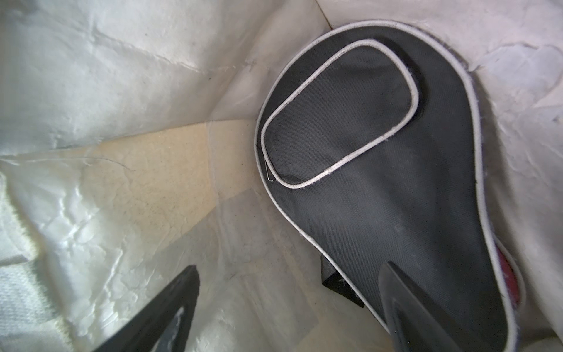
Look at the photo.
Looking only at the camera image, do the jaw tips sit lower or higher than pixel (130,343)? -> higher
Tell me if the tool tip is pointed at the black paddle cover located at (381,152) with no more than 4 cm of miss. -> no
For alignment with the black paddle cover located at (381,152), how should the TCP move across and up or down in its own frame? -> 8.4 cm right, 2.4 cm up
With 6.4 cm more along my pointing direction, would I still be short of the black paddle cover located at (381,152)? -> yes
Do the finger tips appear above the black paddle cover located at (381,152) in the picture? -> no
